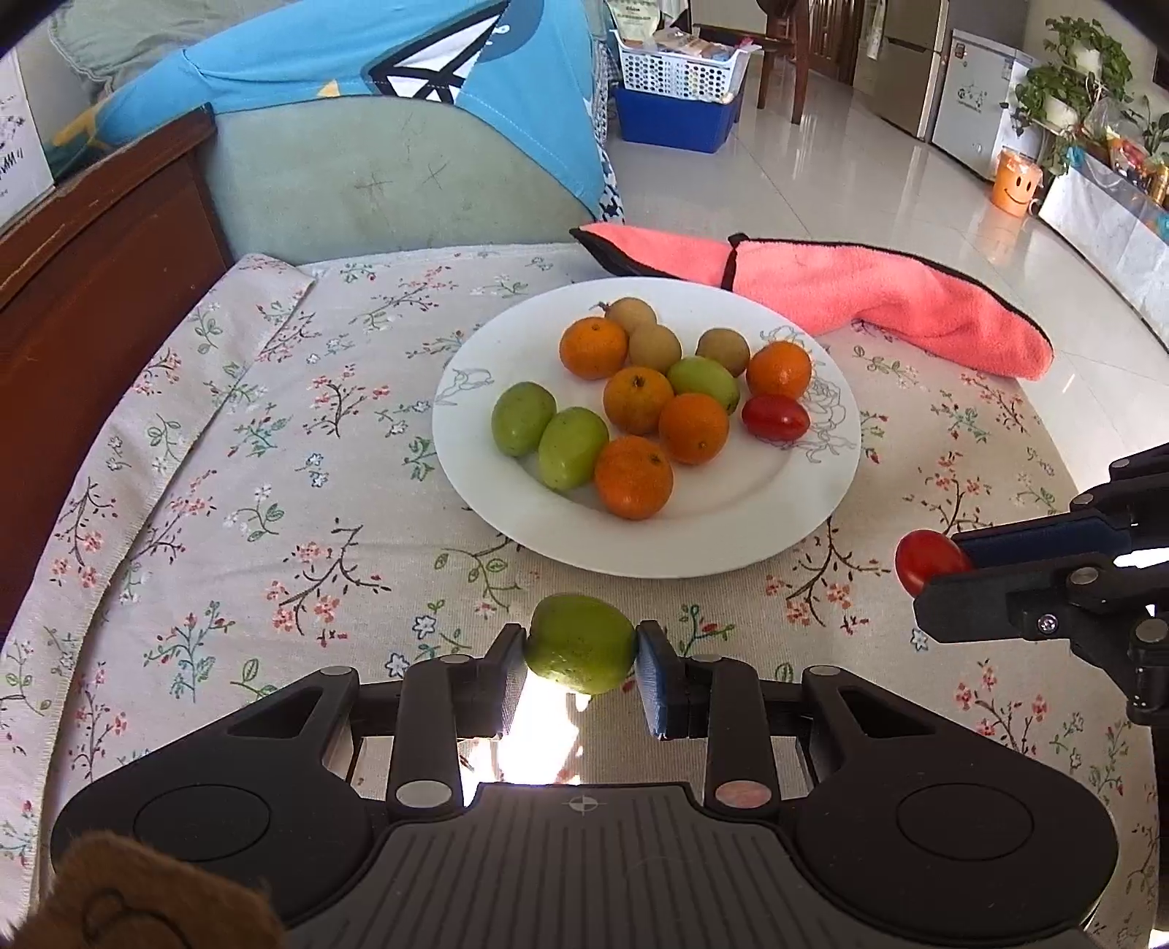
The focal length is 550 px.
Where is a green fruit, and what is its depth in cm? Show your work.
Position in the image: (582, 644)
Edges: (563, 685), (599, 600)
Apparent span = √((599 - 563)² + (685 - 600)²) = 92 px
True span ≈ 2.5 cm
Depth = focal length · true span / apparent span = 550 · 2.5 / 92 = 14.9 cm
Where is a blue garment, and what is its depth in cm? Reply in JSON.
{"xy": [513, 64], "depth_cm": 27.7}
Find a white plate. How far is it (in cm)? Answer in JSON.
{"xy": [740, 509], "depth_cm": 21.6}
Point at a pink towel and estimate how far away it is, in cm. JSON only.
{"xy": [822, 285], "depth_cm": 28.6}
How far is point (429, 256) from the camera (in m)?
0.378
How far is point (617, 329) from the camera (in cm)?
26.2
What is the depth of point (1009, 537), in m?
0.117
